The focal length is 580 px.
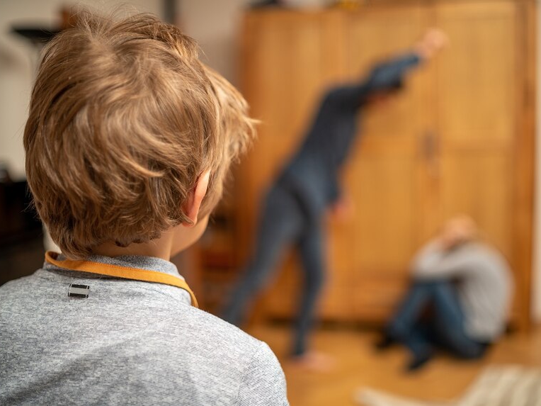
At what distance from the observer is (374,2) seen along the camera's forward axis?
3368mm

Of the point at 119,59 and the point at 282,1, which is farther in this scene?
the point at 282,1

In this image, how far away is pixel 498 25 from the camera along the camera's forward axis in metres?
3.12

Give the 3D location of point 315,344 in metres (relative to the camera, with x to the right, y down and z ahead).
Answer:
(0.25, 0.79, 3.23)

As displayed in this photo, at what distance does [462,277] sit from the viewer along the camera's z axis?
10.1 feet

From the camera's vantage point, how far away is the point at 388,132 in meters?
3.29

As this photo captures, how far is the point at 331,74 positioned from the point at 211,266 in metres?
1.43

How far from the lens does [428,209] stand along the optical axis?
129 inches

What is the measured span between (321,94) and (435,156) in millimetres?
736

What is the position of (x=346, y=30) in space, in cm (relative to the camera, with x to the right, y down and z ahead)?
(43, -98, 329)

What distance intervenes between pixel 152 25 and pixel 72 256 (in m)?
0.28

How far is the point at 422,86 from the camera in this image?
127 inches

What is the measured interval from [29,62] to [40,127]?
7.53 feet

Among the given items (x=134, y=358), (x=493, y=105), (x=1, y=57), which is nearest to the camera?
(x=134, y=358)

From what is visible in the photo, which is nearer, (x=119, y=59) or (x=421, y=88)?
(x=119, y=59)

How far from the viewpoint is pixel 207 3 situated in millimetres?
3960

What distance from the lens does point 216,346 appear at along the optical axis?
607 mm

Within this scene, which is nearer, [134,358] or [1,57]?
[134,358]

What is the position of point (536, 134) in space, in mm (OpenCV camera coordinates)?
(1443, -369, 3121)

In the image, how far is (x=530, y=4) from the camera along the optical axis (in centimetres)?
305

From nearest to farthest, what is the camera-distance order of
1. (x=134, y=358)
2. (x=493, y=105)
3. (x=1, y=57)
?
(x=134, y=358), (x=1, y=57), (x=493, y=105)

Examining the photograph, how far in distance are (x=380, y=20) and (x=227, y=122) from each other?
9.00 feet

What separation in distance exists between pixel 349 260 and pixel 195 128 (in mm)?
2865
